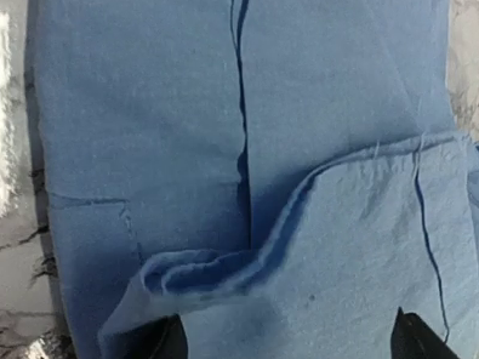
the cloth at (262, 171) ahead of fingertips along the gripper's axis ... 0.052m
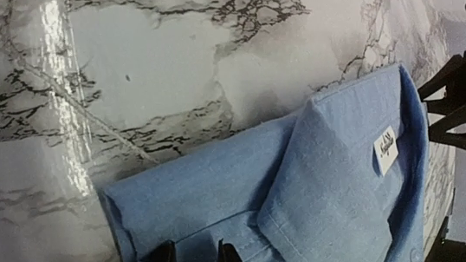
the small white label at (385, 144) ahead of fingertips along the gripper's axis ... 0.049m
